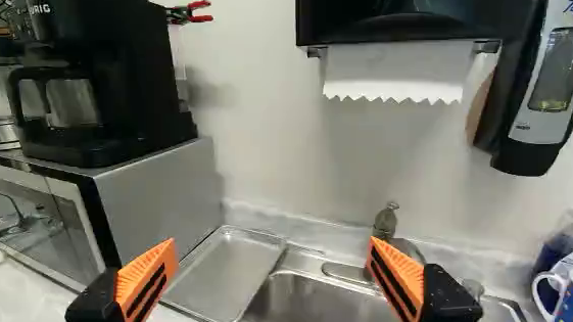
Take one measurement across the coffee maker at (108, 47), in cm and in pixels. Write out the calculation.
True size ≈ 30.5 cm
Edges: (12, 73), (168, 32)
Size in the image = √((168 − 12)² + (73 − 32)²) = 161 px
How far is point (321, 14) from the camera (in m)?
0.353
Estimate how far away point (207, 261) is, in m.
0.699
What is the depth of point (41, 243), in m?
0.541
